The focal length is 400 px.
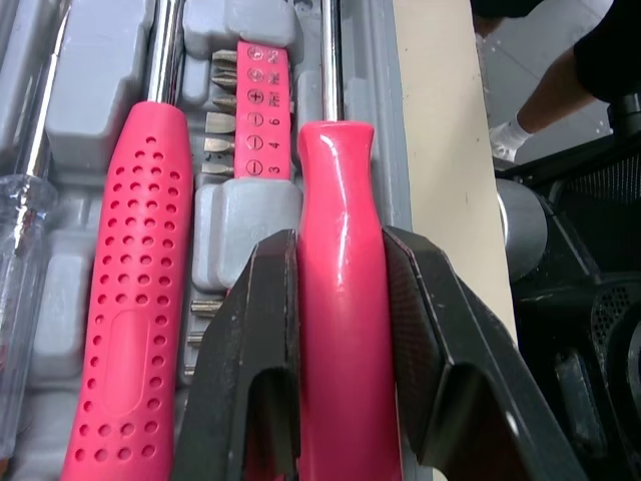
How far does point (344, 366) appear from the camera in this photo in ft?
0.243

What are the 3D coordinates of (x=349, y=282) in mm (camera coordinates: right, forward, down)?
(6, 79, 9)

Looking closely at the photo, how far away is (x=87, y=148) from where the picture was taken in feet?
0.327

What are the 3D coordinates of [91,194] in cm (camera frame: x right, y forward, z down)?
(-5.9, 10.1, -1.1)

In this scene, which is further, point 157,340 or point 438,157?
point 438,157

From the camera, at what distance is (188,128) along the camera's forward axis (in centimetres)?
11.2

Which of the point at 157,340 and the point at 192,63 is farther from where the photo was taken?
the point at 192,63

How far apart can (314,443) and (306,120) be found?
0.083 meters

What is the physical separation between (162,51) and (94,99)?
0.023 metres

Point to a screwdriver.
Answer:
(337, 169)

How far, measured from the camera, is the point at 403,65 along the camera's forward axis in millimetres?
143

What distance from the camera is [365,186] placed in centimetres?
9.2

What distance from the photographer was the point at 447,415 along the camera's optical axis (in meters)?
0.061

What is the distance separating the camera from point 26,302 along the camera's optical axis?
8.8 centimetres

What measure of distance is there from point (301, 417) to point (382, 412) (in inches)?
0.61

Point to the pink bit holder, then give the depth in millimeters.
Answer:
[263, 110], 108 millimeters

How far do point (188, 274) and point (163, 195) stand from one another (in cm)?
2.0

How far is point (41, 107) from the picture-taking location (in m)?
0.099
